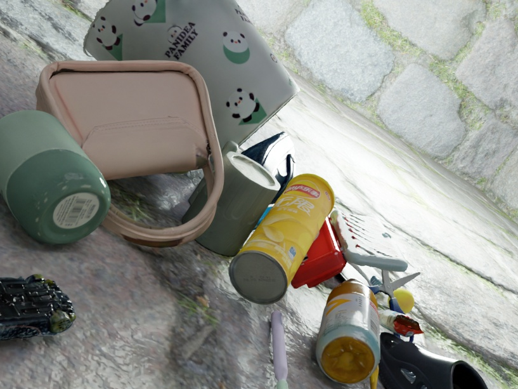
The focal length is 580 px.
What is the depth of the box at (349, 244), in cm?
79.4
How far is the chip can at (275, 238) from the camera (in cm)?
71.7
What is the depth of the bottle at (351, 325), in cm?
68.3
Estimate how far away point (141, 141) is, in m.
0.608
